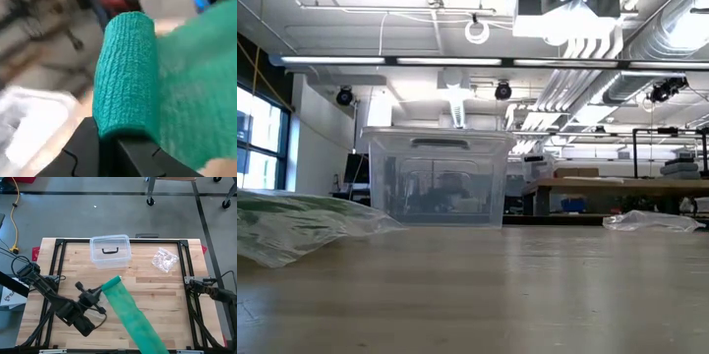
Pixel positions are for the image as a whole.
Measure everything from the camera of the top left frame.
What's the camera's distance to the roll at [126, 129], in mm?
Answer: 88 mm
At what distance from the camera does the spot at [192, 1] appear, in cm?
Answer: 292.2 cm
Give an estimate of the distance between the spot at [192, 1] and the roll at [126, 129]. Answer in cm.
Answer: 307.7 cm
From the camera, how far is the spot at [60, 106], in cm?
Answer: 40.3 cm
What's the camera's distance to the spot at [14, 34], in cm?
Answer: 244.8 cm
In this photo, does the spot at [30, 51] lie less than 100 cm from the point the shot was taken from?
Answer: no
